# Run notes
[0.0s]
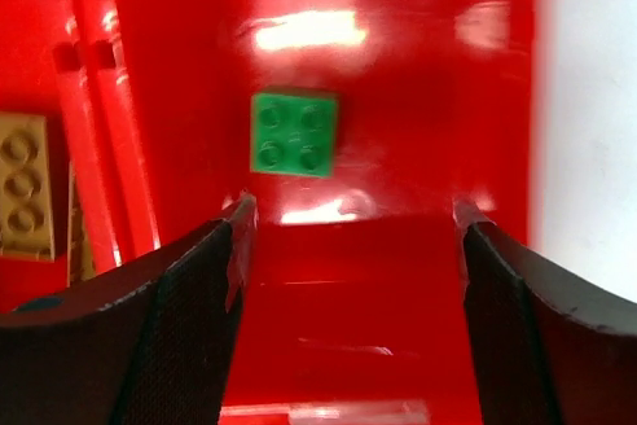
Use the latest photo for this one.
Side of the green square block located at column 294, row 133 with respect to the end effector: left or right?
Left
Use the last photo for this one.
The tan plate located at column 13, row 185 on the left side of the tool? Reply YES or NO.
YES
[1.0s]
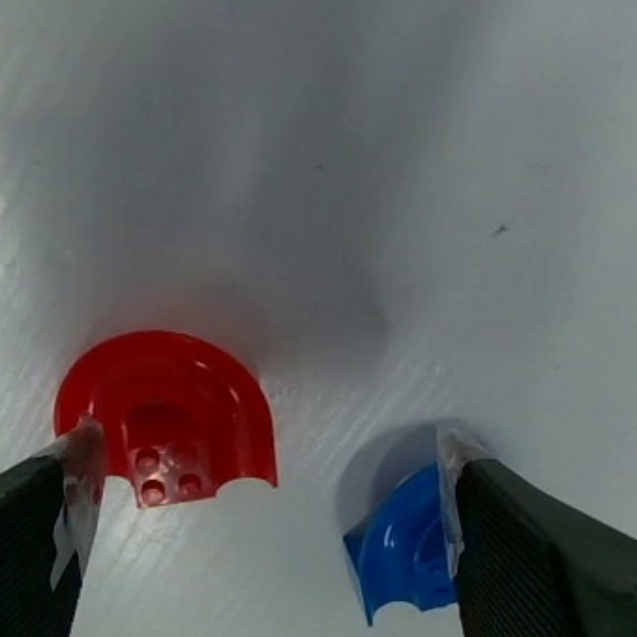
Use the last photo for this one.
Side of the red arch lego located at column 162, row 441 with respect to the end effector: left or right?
Left
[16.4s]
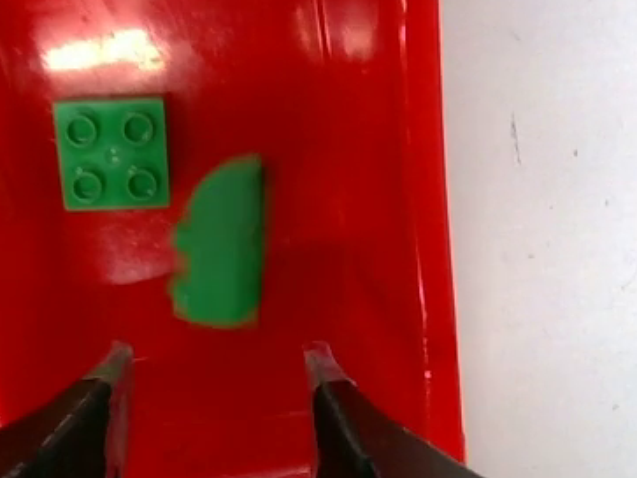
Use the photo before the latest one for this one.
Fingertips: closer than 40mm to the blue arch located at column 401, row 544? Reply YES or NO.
NO
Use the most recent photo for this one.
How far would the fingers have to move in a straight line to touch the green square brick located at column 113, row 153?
82mm
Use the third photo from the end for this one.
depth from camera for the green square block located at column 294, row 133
201mm
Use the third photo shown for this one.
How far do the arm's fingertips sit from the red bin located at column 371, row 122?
75mm
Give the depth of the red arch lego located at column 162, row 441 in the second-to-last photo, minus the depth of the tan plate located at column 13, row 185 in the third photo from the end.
-60mm
